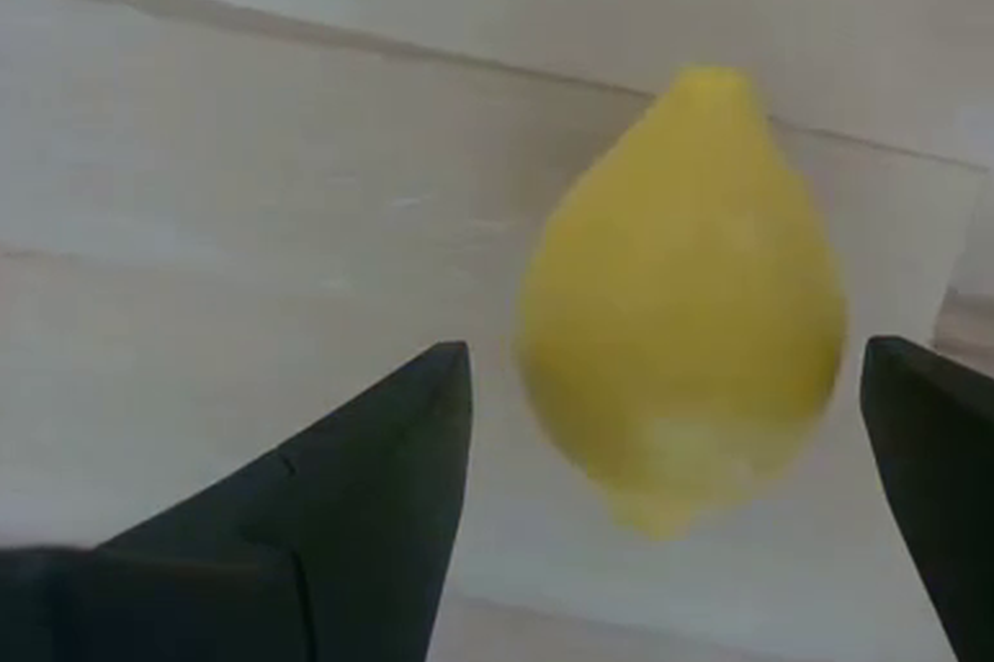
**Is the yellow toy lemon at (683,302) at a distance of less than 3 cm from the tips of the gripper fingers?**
Yes.

